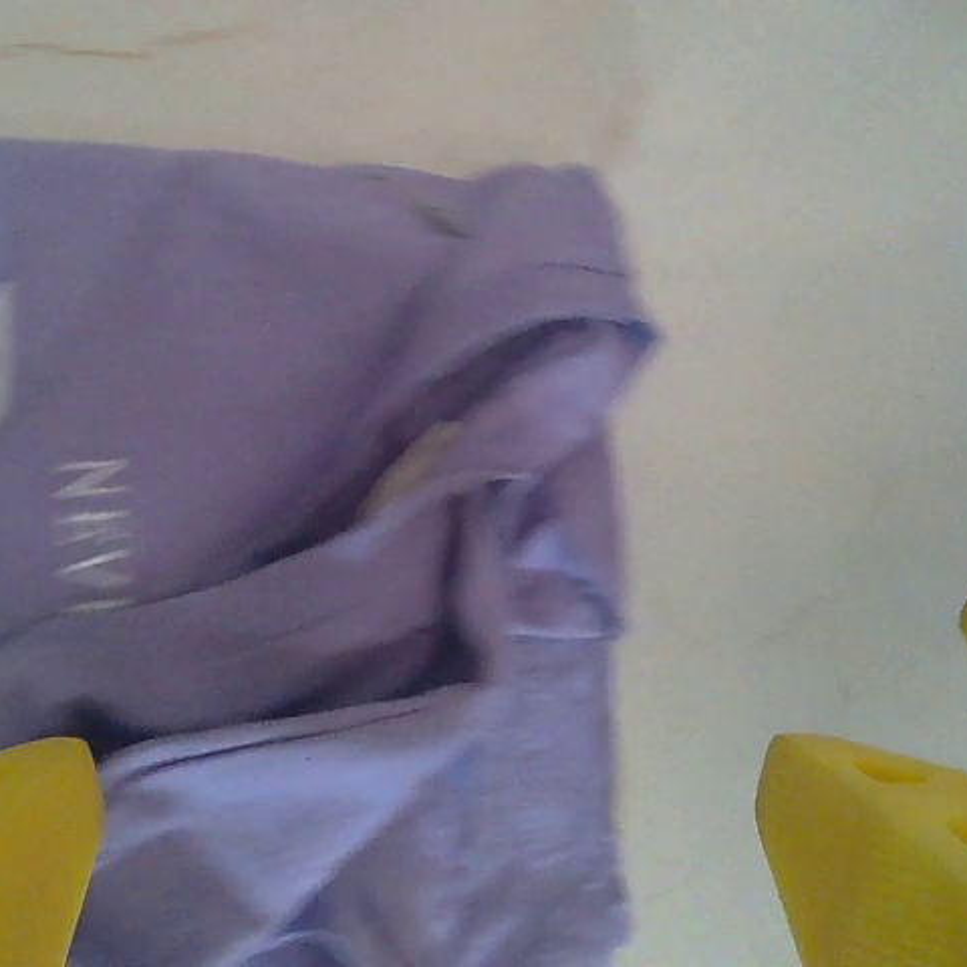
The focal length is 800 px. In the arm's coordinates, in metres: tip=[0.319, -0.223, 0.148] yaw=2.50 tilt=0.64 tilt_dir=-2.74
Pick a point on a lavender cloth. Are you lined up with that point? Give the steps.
Lavender cloth: pixel (236, 464)
Going straight down, the gripper lands at: (290, 676)
Gap right in the image ≈ -0.010 m
Gap up in the image ≈ 0.050 m
Image right, in the arm's axes = (cos(yaw), sin(yaw)) = (cos(2.50), sin(2.50)) = (-0.801, 0.598)
Image up, in the arm's axes = (-sin(yaw), cos(yaw)) = (-0.598, -0.801)
Move = gap right × image right + gap up × image up = -0.010 × (-0.801, 0.598) + 0.050 × (-0.598, -0.801) = (-0.022, -0.046) m
Target = tip + move = (0.319, -0.223) + (-0.022, -0.046) = (0.297, -0.269) m
Length of the move = √((-0.022)² + (-0.046)²) = 0.051 m
Lined up (within 0.02 m)? 0.051 ≥ 0.02, so no
